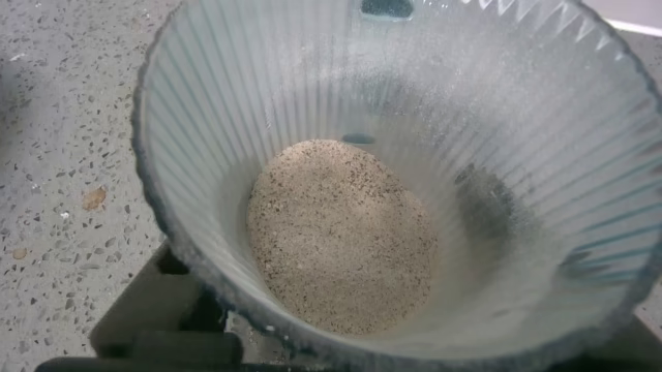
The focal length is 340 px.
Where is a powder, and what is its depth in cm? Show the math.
Position in the image: (343, 239)
Edges: (267, 163), (408, 314)
Size in pixels = √((408 - 267)² + (314 - 163)²) = 207 px
True size ≈ 8.7 cm
Distance = focal length × true size / size in pixels = 340 × 8.7 / 207 = 14.3 cm
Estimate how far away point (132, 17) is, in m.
0.209
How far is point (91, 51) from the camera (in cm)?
19.4
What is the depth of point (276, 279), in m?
0.135
